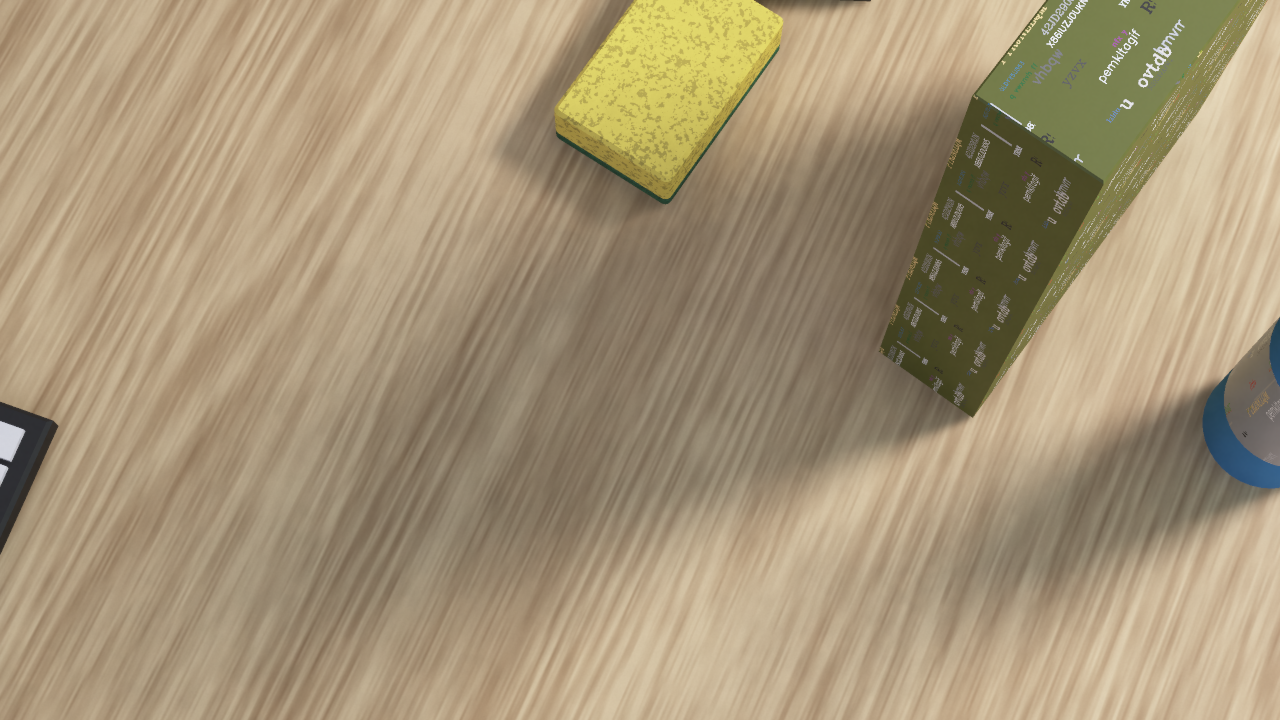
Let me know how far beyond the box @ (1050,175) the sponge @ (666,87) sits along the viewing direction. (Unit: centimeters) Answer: 28.4
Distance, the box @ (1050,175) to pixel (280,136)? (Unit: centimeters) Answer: 45.2
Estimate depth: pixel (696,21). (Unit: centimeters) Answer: 107.1
